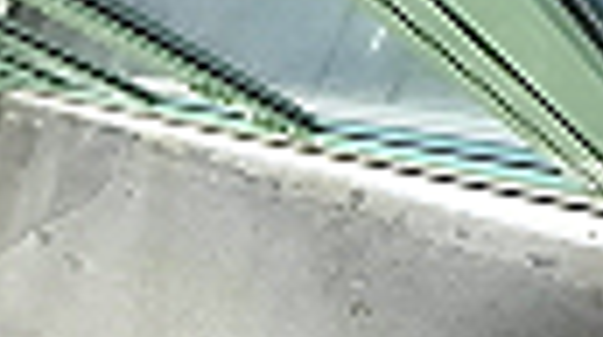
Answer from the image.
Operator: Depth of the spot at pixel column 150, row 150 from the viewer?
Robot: 2.34 m.
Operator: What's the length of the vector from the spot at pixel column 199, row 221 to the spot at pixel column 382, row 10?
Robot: 1.43 m.
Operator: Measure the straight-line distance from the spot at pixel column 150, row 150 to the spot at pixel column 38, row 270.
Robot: 0.80 m.
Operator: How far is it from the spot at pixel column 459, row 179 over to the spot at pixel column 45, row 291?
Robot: 1.91 m.
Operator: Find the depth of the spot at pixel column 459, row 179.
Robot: 1.30 m.
